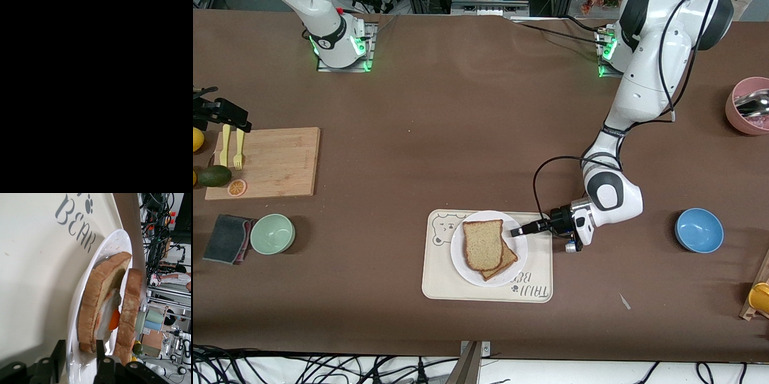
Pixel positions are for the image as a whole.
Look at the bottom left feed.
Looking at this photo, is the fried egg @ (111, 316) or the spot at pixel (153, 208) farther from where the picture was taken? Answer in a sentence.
Comparing the spot at pixel (153, 208) and the fried egg @ (111, 316), the more distant object is the spot at pixel (153, 208).
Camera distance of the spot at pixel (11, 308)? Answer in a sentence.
The spot at pixel (11, 308) sits 4.2 inches from the camera.
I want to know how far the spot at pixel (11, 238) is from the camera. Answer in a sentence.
From the lens, the spot at pixel (11, 238) is about 3.7 inches away.
